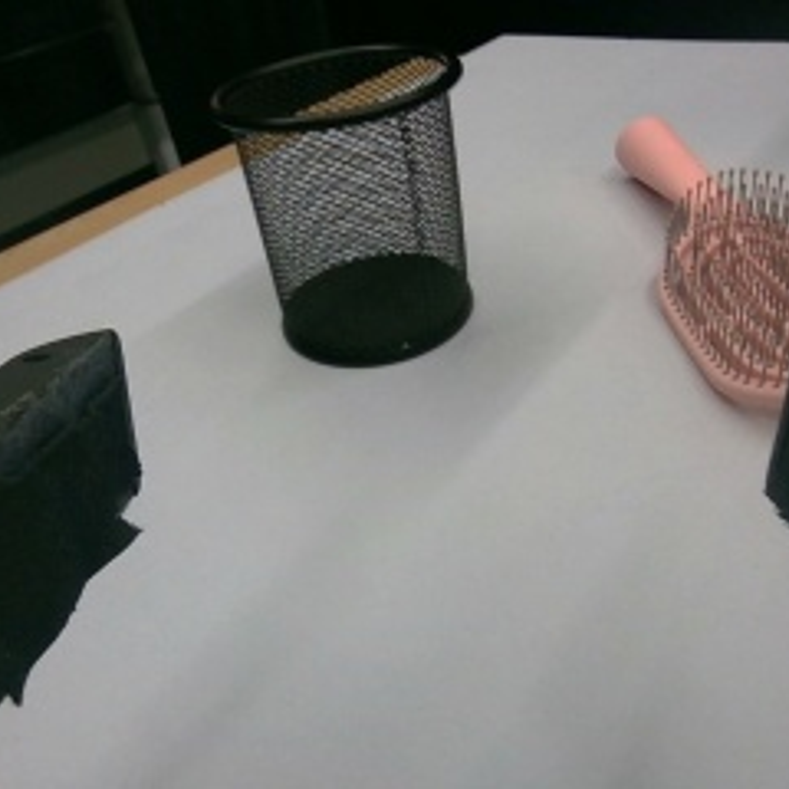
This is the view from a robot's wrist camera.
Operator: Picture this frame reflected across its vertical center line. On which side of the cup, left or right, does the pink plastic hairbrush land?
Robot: left
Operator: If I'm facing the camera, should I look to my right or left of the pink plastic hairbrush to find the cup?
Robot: right
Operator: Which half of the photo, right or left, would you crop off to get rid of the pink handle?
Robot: right
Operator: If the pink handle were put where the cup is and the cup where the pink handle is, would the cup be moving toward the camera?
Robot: no
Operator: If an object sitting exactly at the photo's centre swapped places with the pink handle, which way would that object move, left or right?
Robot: right
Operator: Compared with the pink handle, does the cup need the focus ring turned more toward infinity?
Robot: no
